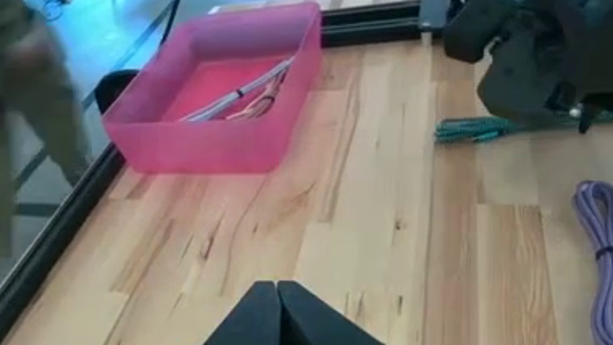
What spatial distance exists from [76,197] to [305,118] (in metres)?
0.26

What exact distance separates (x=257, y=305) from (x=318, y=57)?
23.40 inches

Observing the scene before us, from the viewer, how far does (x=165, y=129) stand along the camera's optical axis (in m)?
0.50

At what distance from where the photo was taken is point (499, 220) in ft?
1.38

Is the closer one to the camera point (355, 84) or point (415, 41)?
point (355, 84)

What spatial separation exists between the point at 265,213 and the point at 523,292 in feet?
0.70

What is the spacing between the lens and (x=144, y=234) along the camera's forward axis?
1.559 ft

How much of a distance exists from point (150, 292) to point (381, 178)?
0.23 metres

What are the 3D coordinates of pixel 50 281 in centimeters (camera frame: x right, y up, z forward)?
(-23.4, -9.9, 44.4)

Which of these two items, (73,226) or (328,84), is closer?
(73,226)

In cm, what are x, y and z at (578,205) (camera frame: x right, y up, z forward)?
(19.6, -2.6, 41.1)

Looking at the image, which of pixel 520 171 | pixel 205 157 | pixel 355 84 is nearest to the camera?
pixel 520 171

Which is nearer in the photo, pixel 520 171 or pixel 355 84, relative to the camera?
pixel 520 171

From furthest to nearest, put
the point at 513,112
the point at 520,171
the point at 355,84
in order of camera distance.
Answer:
the point at 355,84
the point at 520,171
the point at 513,112

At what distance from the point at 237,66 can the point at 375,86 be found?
0.659ft

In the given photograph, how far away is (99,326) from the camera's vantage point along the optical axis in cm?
39.5

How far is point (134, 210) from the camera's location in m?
0.51

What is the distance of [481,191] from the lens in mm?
449

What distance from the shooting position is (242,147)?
0.50 metres

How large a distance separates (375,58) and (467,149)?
210 millimetres

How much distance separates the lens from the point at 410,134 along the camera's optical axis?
52.7cm

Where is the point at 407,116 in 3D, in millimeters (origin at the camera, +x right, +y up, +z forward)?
(98, 54, 552)

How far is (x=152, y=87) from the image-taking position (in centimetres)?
61.8
